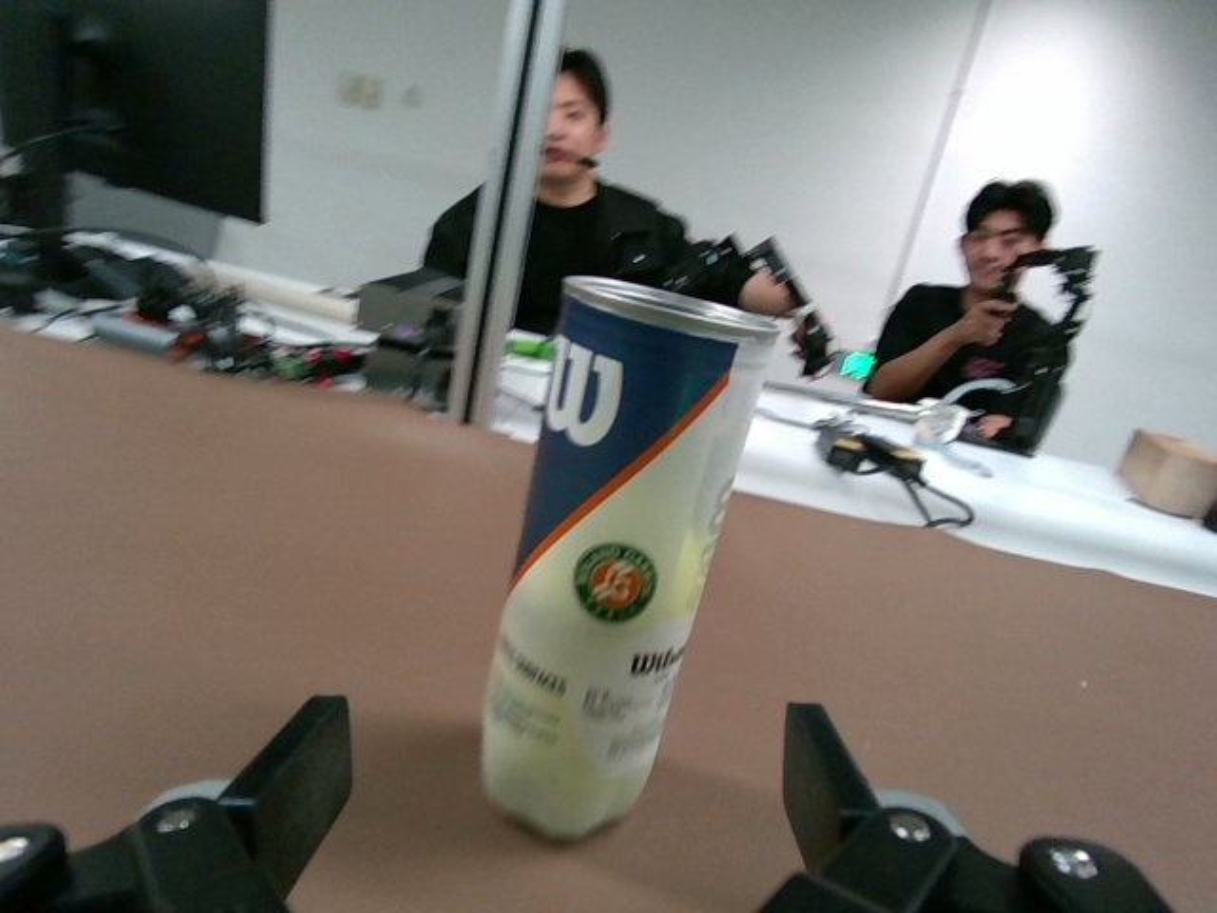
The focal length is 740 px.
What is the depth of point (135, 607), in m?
0.361
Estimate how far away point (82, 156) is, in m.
0.908
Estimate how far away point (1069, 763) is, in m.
0.417
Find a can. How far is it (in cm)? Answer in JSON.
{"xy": [656, 379], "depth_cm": 22.4}
